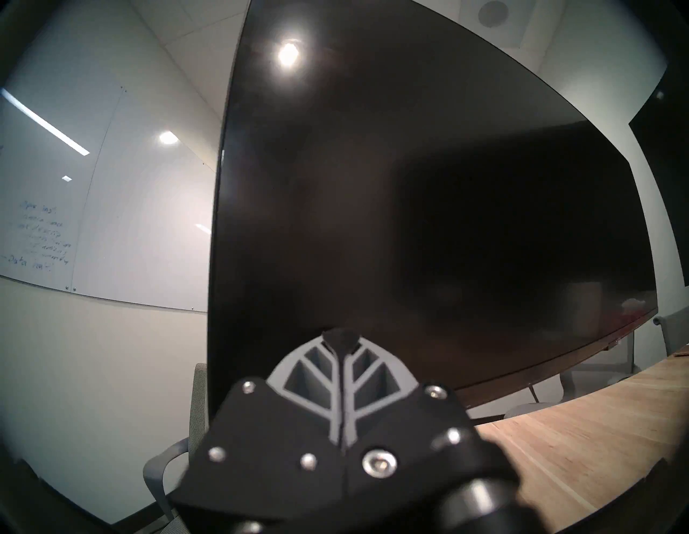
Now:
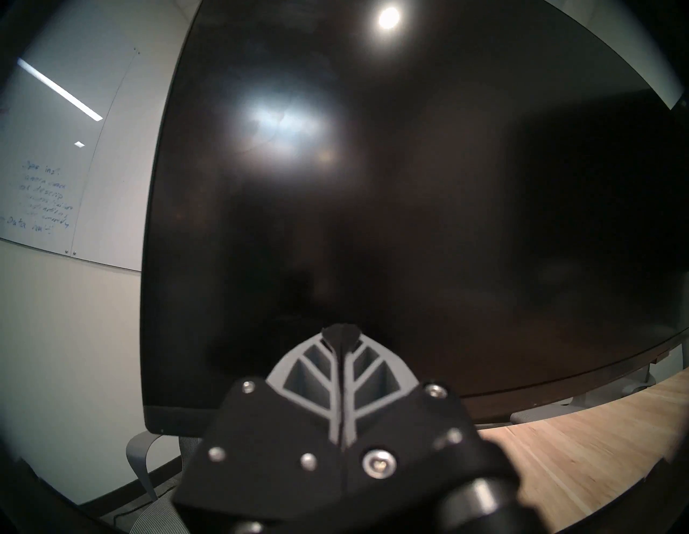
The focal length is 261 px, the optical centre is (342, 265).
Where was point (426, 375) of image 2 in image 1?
hidden
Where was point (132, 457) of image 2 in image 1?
[149, 479]
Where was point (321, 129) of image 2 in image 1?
hidden
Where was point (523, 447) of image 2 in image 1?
[507, 439]
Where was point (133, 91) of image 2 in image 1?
[123, 129]
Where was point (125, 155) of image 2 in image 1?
[119, 193]
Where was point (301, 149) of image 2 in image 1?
hidden
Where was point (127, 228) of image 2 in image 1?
[123, 263]
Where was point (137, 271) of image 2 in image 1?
[135, 304]
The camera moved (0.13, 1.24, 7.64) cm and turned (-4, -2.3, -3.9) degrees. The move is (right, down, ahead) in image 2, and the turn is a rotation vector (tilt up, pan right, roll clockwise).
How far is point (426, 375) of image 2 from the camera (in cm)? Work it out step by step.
Match in image 1: hidden, so can't triangulate
Estimated depth ≈ 13.7 cm
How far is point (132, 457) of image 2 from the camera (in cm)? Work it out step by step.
Match in image 1: (149, 479)
Lens distortion: too large to triangulate
Estimated depth ≈ 47.0 cm
